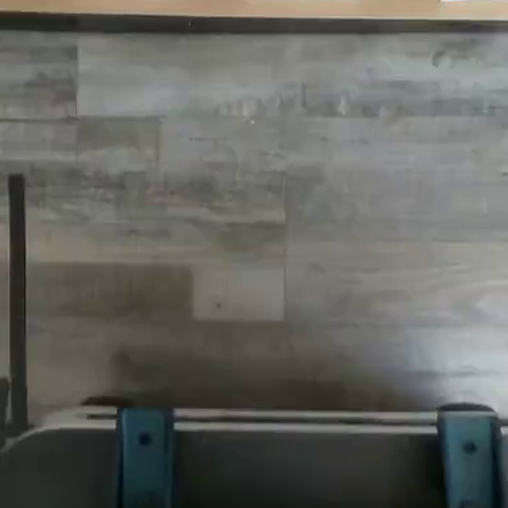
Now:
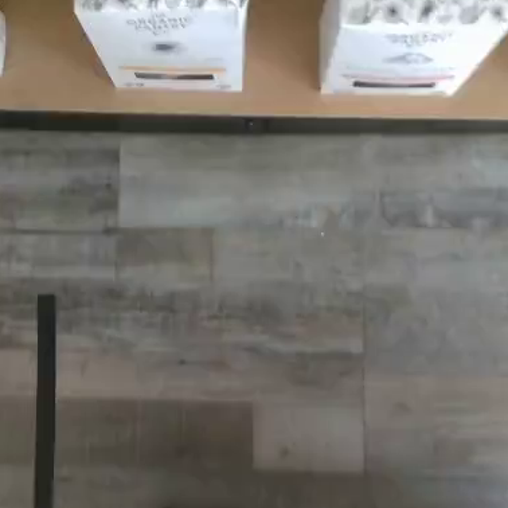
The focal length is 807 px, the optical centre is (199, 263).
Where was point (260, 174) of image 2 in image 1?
[199, 69]
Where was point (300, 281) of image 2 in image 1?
[233, 162]
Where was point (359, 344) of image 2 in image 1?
[282, 216]
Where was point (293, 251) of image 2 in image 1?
[227, 137]
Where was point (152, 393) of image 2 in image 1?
[108, 257]
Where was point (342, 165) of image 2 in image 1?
[269, 62]
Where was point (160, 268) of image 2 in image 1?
[113, 151]
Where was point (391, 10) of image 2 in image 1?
out of view
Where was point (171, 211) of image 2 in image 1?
[122, 102]
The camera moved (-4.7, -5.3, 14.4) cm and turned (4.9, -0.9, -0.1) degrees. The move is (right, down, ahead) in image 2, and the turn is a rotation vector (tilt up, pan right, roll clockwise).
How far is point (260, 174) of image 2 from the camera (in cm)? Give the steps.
In image 1: (199, 69)
Lens distortion: small
With the camera's turn undone = (199, 69) rotated by (-4.9, 0.9, 0.1) degrees = (212, 141)
Shift in x = 212 − 260 = -48 px
Pixels from centre = 212 − 199 = 13 px
Depth = (focal length × move right − pixels from centre × move ahead) ÷ shift = (807 × (-4.7) − 13 × 14.4) ÷ (-48) = (-3792.9 − 187.2) ÷ (-48) = -3980.1 ÷ (-48) = 82.9 cm
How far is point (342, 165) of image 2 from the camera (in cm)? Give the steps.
In image 1: (269, 62)
Lens distortion: small
With the camera's turn undone = (269, 62) rotated by (-4.9, 0.9, 0.1) degrees = (281, 134)
Shift in x = 281 − 342 = -61 px
Pixels from centre = 281 − 199 = 82 px
Depth = (focal length × move right − pixels from centre × move ahead) ÷ shift = (807 × (-4.7) − 82 × 14.4) ÷ (-61) = (-3792.9 − 1180.8) ÷ (-61) = -4973.7 ÷ (-61) = 81.5 cm
